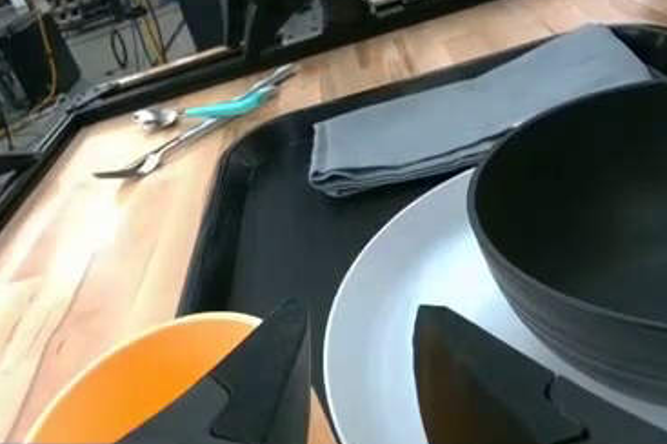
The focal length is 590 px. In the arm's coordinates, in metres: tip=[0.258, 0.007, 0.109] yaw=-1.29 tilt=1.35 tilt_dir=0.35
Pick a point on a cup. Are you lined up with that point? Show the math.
Cup: pixel (140, 381)
Where the gripper would land if lowered straight down: below the picture
Error right in the picture ≈ -0.083 m
Error up in the picture ≈ 0.050 m
Picture right, in the arm's axes = (cos(yaw), sin(yaw)) = (cos(-1.29), sin(-1.29)) = (0.277, -0.961)
Picture up, in the arm's axes = (-sin(yaw), cos(yaw)) = (0.961, 0.277)
Move = error right · picture right + error up · picture up = -0.083 · (0.277, -0.961) + 0.050 · (0.961, 0.277) = (0.025, 0.094) m
New position = tip + move = (0.258, 0.007) + (0.025, 0.094) = (0.283, 0.101) m
Length of the move = √(0.025² + 0.094²) = 0.097 m
Lined up (within 0.02 m)? 0.097 ≥ 0.02, so no
